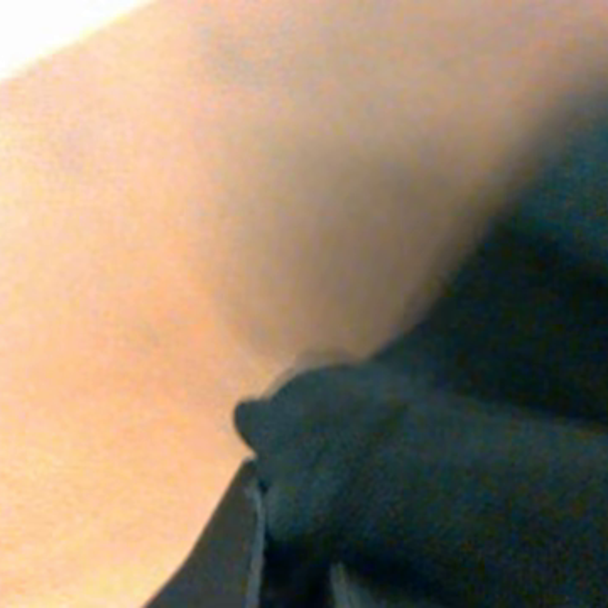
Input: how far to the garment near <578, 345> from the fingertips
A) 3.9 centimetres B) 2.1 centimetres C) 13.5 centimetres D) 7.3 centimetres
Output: C)
